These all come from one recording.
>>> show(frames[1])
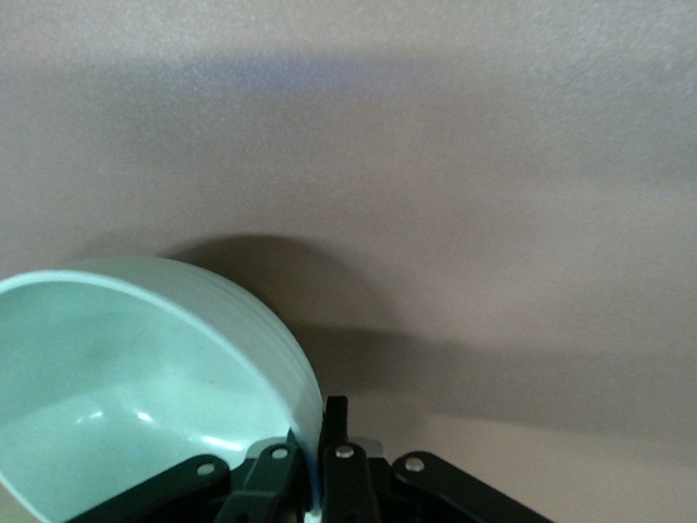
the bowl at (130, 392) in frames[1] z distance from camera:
17.3 centimeters
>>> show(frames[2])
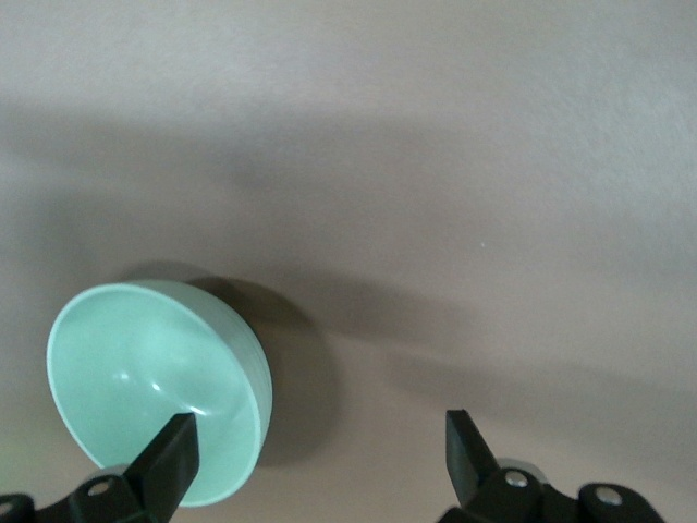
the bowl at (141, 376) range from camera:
26.9 centimeters
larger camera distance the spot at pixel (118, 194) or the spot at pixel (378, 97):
The spot at pixel (118, 194)
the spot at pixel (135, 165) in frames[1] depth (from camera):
15.7 centimeters
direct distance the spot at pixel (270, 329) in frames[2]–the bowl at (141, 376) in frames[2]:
9.1 centimeters
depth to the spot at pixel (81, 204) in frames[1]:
16.9 centimeters
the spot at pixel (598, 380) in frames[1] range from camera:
15.3 centimeters
